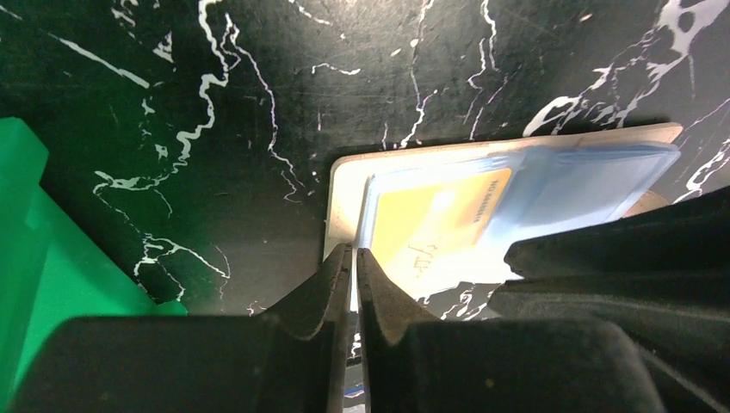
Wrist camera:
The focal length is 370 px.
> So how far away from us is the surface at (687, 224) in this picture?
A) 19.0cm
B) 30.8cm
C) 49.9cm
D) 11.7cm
D
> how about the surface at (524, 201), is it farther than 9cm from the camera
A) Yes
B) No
A
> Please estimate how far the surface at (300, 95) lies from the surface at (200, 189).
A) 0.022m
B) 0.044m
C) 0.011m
B
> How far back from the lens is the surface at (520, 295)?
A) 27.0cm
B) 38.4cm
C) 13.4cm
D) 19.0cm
C
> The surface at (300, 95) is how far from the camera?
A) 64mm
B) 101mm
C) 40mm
B
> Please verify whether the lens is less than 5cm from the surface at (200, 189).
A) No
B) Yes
A
